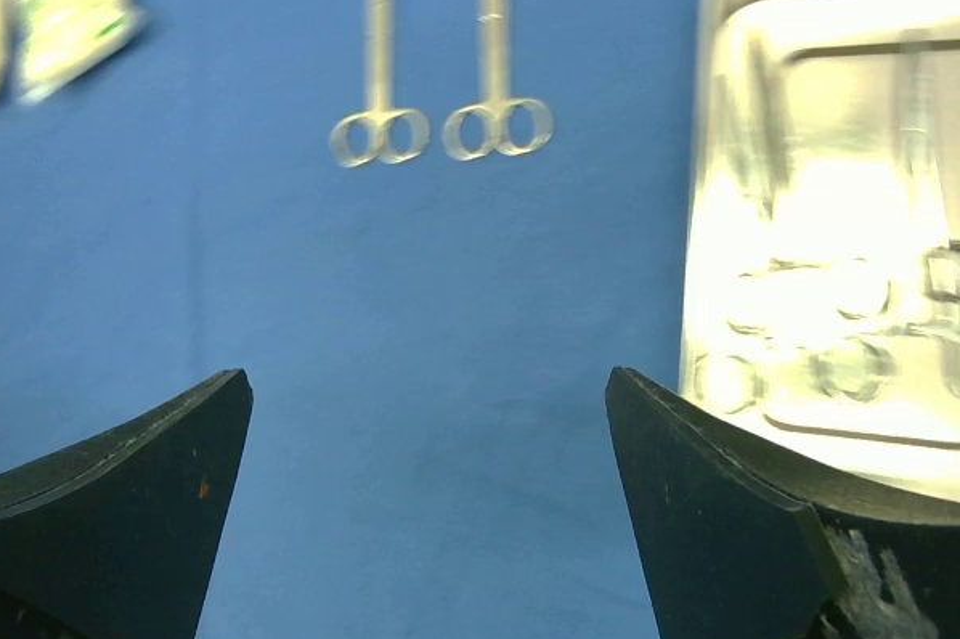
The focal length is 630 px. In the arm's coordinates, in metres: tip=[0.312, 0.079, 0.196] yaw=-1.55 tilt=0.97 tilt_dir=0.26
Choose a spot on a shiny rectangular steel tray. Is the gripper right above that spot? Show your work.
Shiny rectangular steel tray: pixel (822, 318)
Going straight down, the gripper lands at: (552, 360)
Offset right in the image ≈ 0.120 m
Offset up in the image ≈ 0.019 m
Image right, in the arm's axes = (cos(yaw), sin(yaw)) = (cos(-1.55), sin(-1.55)) = (0.021, -1.000)
Image up, in the arm's axes = (-sin(yaw), cos(yaw)) = (1.000, 0.021)
Move = offset right * image right + offset up * image up = 0.120 * (0.021, -1.000) + 0.019 * (1.000, 0.021) = (0.022, -0.120) m
New position = tip + move = (0.312, 0.079) + (0.022, -0.120) = (0.334, -0.041) m
Length of the move = sqrt(0.022^2 + (-0.120)^2) = 0.122 m
Lined up (within 0.02 m)? 0.122 >= 0.02, so no
